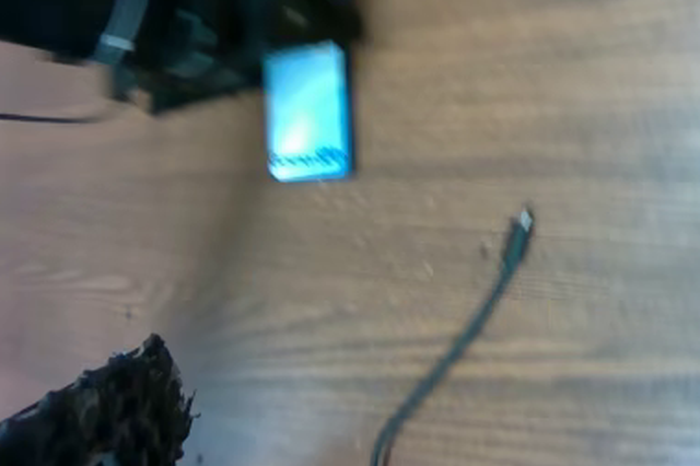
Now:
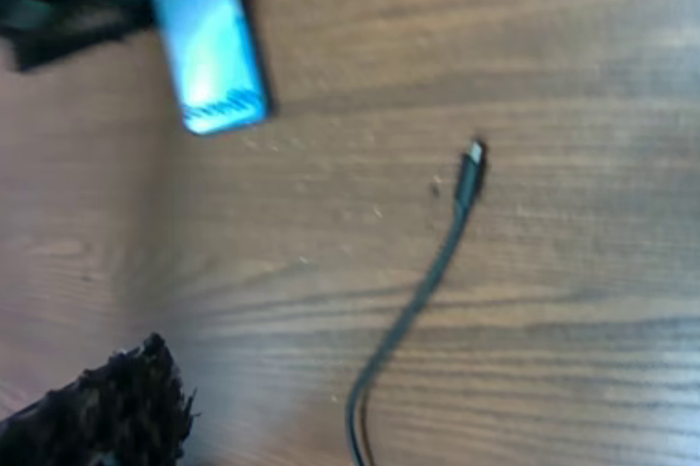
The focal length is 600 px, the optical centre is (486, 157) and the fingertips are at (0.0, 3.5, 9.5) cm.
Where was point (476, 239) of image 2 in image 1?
[516, 297]
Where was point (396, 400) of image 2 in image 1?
[421, 448]
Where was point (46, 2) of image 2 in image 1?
[212, 58]
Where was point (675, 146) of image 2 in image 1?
[695, 229]
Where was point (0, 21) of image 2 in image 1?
[168, 69]
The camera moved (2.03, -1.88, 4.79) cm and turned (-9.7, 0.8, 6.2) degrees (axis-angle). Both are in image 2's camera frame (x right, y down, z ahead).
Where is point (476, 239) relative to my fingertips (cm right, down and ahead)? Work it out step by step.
Same point in image 1: (516, 297)
Lens distortion: small
Without the rotation = (516, 297) rotated by (9.7, -0.8, -6.2) degrees = (516, 190)
Shift in y = 190 − 239 = -49 px
Pixels from centre = 190 − 157 = 33 px
Depth = (focal length × move down − pixels from centre × move ahead) ÷ shift = (600 × (-1.88) − 33 × 4.79) ÷ (-49) = (-1128 − 158.07) ÷ (-49) = -1286.07 ÷ (-49) = 26.2 cm
Right of the camera = (x − centre x) × depth ÷ focal length = (476 − 486) × 26.2 ÷ 600 = -0.4 cm
Down from the camera = (y − centre y) × depth ÷ focal length = (239 − 157) × 26.2 ÷ 600 = 3.6 cm
Offset = (right, down, depth) − fingertips = (-0.4, 3.6, 26.2) − (0.0, 3.5, 9.5) = (-0.4, 0.1, 16.7) cm
Between the fingers? no
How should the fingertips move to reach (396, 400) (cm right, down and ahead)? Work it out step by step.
Same point in image 1: (421, 448)
Lens distortion: small
Without the rotation = (421, 448) rotated by (9.7, -0.8, -6.2) degrees = (442, 337)
Shift in y = 337 − 400 = -63 px
Pixels from centre = 337 − 157 = 180 px
Depth = (focal length × move down − pixels from centre × move ahead) ÷ shift = (600 × (-1.88) − 180 × 4.79) ÷ (-63) = (-1128 − 862.2) ÷ (-63) = -1990.2 ÷ (-63) = 31.6 cm
Right of the camera = (x − centre x) × depth ÷ focal length = (396 − 486) × 31.6 ÷ 600 = -4.7 cm
Down from the camera = (y − centre y) × depth ÷ focal length = (400 − 157) × 31.6 ÷ 600 = 12.8 cm
Offset = (right, down, depth) − fingertips = (-4.7, 12.8, 31.6) − (0.0, 3.5, 9.5) = (-4.7, 9.3, 22.1) cm
Between the fingers? no
